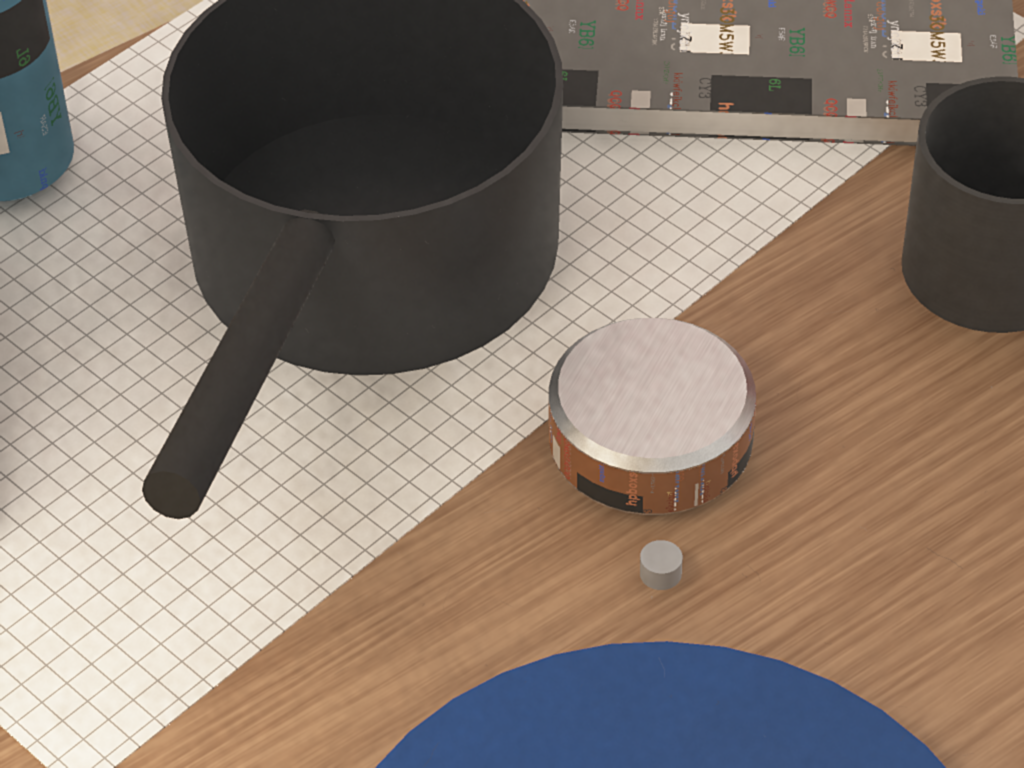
Edge to edge, the can spans 8.3 centimeters.
The physical width of the cap comes out to 1.6 centimeters.
The distance between the camera and the pot comes out to 121.9 centimeters.
